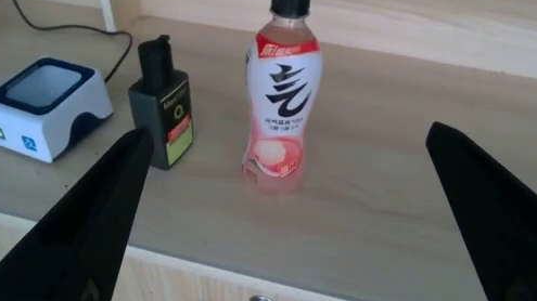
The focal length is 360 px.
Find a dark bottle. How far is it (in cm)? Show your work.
Position in the image: (165, 107)
Opposite edges: (131, 106), (190, 99)
Apparent size = sqrt((190 - 131)**2 + (106 - 99)**2) = 59 px
Physical size ~ 6.3 cm
Distance from the camera = focal length * physical size / apparent size = 360 * 6.3 / 59 = 38.4 cm
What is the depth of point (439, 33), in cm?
61.9
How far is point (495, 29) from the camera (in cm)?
59.6
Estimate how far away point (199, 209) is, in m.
0.373
